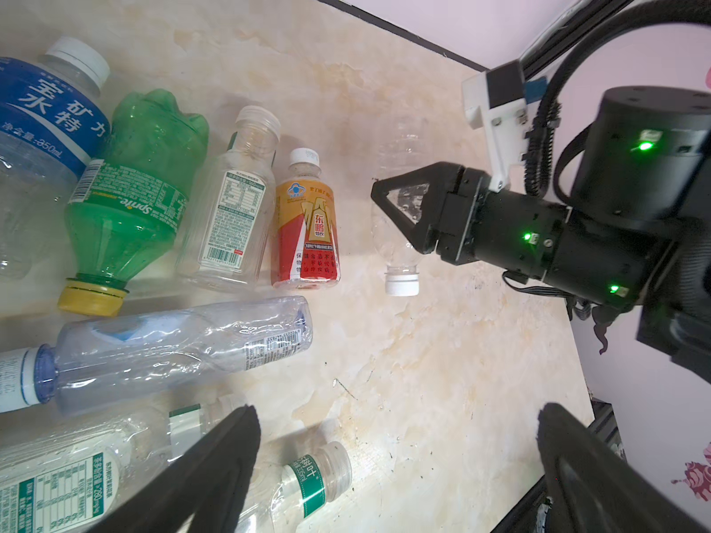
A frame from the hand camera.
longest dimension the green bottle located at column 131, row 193 Around 159 mm long.
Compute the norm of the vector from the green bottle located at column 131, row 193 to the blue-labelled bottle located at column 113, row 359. Close to 102 mm.
